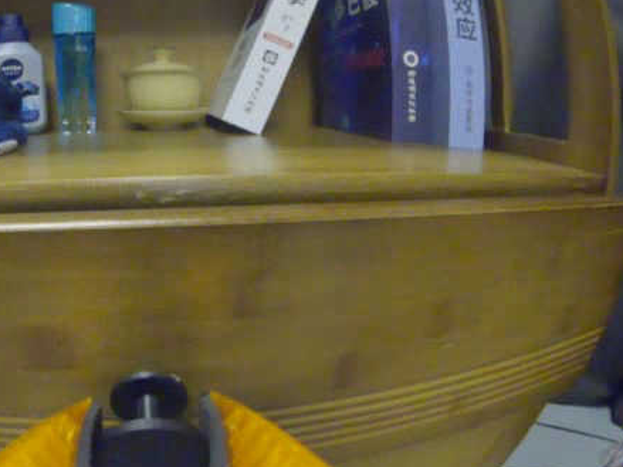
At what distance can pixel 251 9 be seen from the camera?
1.510ft

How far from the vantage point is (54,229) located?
13.3cm

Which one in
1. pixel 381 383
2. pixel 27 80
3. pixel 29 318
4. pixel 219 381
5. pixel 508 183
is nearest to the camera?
pixel 29 318

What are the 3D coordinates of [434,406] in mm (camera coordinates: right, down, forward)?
(67, 94, 210)

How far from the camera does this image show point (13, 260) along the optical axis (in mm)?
130

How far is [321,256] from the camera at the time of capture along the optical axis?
16.9 centimetres

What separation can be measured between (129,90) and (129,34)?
0.12 metres

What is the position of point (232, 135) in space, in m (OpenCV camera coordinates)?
(-0.058, -0.086, 0.346)

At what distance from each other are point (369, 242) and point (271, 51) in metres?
0.23

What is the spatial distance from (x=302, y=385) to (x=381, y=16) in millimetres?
303

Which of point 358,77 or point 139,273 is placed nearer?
point 139,273

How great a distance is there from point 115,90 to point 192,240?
1.241ft

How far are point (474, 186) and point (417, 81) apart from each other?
15.7 cm

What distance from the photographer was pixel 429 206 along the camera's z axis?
0.20 metres

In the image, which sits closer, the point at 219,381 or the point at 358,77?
the point at 219,381

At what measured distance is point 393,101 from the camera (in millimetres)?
337

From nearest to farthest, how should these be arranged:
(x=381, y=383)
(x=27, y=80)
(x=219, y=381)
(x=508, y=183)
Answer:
(x=219, y=381)
(x=381, y=383)
(x=508, y=183)
(x=27, y=80)

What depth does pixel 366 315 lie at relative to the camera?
184 millimetres

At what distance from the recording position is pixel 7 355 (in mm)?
137

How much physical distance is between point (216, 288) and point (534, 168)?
20.4cm

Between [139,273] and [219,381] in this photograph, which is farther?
[219,381]

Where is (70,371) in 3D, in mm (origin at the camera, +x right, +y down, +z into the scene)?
(-85, 59, 146)

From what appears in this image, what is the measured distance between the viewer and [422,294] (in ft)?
0.63
